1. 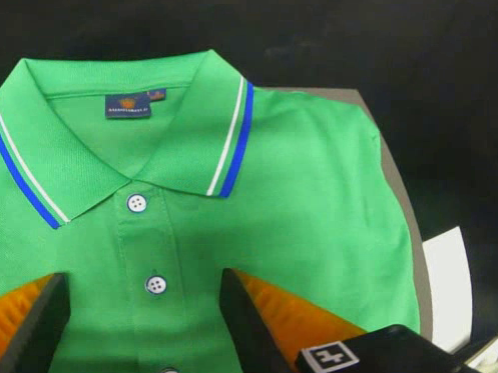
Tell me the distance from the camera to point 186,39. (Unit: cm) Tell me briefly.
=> About 52.8 cm.
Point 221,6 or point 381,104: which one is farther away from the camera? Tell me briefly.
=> Point 381,104 is further.
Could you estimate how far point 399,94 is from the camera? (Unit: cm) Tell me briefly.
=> About 91.0 cm from the camera.
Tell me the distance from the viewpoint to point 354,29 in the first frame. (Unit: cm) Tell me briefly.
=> 61.5 cm from the camera.
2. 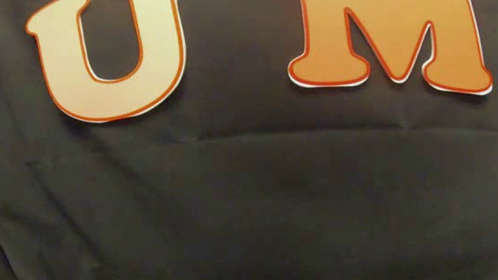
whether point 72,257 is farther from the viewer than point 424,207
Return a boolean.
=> True
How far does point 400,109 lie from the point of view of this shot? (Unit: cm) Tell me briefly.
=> The camera is 41.7 cm from point 400,109.
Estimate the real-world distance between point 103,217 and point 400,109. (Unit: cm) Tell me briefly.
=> Straight line: 58.3 cm.
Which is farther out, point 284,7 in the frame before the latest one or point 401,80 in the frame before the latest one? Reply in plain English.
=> Point 401,80 in the frame before the latest one, by depth.
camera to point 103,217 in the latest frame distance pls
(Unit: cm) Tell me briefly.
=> Approximately 51.1 cm.
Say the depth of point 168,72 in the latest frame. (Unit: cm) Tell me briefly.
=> Approximately 42.5 cm.
